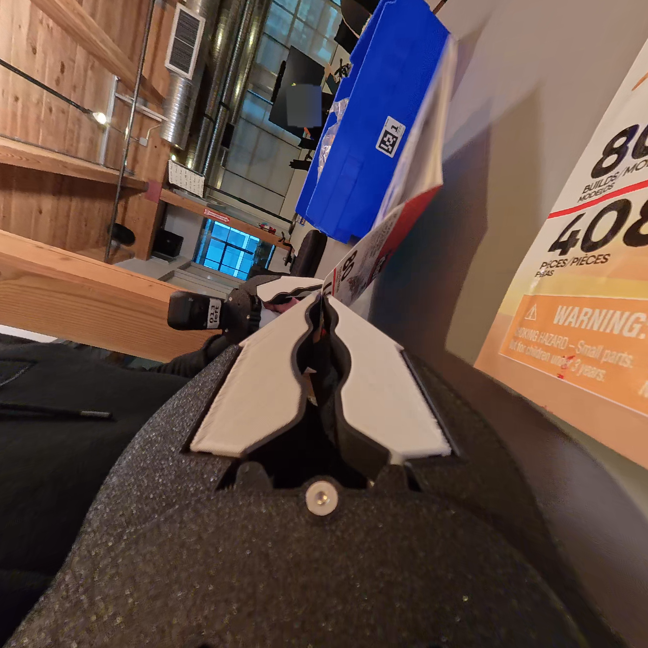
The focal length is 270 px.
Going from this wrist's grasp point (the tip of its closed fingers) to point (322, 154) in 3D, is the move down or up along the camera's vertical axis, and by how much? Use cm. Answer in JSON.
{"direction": "up", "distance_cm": 30.5}

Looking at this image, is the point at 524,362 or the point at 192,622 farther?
the point at 524,362

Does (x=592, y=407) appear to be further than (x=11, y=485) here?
No

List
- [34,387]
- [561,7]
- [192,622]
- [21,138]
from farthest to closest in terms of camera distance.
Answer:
[21,138]
[34,387]
[561,7]
[192,622]

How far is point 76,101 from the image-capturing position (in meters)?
3.043

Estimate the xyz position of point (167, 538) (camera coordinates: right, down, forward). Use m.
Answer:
(-0.026, 0.036, 0.046)

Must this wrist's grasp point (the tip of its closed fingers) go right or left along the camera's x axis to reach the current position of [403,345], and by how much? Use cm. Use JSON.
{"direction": "right", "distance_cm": 7.3}

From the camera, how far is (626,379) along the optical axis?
0.255 ft

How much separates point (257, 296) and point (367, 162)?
240 mm

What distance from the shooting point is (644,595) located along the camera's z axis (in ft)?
0.296

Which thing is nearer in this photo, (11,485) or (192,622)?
(192,622)

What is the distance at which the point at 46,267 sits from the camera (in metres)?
0.636

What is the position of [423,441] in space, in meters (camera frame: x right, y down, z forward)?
(0.024, 0.028, 0.066)

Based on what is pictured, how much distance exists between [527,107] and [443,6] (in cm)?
40.5

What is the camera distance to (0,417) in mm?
220

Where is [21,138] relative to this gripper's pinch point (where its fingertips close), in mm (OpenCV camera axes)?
(-2864, -1742, 2423)

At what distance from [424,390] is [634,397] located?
0.184ft

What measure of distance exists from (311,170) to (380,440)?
58.8 centimetres

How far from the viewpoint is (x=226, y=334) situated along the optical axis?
1.244 feet

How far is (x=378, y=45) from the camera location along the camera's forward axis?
0.323 metres

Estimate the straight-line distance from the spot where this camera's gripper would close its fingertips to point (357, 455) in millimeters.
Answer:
94

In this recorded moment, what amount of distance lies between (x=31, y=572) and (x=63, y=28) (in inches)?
174.04

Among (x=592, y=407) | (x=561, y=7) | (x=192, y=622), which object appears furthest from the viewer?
(x=561, y=7)

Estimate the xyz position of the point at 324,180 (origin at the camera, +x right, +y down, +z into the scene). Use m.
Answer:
(0.000, -0.197, 0.373)

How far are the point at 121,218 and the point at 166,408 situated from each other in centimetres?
594.0

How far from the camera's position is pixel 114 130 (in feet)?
12.576

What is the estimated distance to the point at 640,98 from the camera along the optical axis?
0.368ft
